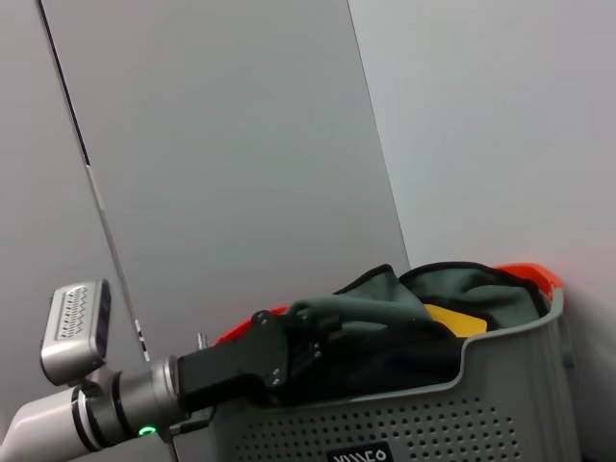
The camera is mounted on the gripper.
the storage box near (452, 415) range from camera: 47.4 centimetres
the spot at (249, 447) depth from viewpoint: 53.0 centimetres
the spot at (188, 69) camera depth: 74.6 centimetres
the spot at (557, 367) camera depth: 46.9 centimetres
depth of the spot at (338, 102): 80.5 centimetres
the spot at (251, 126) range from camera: 77.1 centimetres
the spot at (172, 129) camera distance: 74.3 centimetres
